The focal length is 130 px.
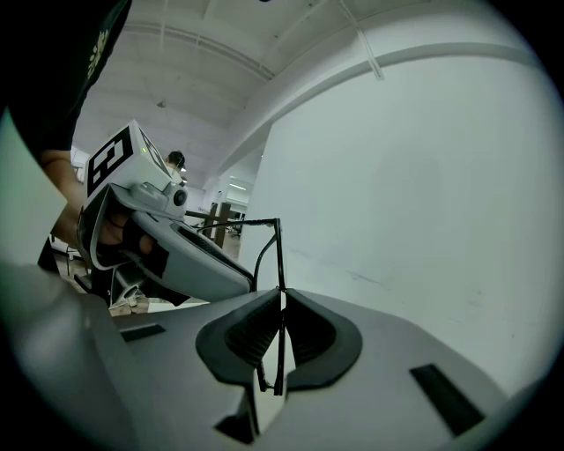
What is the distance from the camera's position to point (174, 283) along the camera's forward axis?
66mm

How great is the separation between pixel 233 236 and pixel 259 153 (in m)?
3.094

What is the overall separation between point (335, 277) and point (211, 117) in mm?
4558

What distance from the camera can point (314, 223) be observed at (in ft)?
1.968

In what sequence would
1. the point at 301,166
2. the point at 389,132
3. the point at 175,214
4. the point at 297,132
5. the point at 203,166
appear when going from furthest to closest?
the point at 203,166 > the point at 297,132 > the point at 301,166 > the point at 389,132 > the point at 175,214

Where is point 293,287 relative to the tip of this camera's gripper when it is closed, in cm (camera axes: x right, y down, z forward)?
(5.3, 26.6, 50.9)

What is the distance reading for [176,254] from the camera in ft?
0.223

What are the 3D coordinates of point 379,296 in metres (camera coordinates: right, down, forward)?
(0.303, 0.233, 0.335)

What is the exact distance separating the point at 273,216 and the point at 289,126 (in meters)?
0.751

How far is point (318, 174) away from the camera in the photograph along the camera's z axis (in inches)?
24.76

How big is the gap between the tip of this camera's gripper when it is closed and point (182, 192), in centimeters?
13.4

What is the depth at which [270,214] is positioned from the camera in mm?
889

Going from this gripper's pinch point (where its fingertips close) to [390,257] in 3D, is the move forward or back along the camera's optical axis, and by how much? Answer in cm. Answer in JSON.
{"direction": "forward", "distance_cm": 23.3}

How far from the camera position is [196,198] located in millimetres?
4640

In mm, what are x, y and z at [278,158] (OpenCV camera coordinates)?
(-35, -492, 948)

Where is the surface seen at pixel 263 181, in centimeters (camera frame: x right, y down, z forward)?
(-16.1, -34.4, 105.6)

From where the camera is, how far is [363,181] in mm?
451

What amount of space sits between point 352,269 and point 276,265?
43.8 centimetres

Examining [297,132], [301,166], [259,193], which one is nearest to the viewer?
[301,166]

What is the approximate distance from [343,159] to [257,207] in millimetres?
719

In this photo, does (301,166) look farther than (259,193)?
No

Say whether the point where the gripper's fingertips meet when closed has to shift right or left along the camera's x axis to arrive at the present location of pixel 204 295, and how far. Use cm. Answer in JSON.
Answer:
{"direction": "left", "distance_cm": 4.7}

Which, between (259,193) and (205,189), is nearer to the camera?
(259,193)

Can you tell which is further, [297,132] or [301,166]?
[297,132]

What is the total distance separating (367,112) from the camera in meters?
0.452

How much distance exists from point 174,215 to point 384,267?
1.681 feet

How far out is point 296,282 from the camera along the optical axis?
606mm
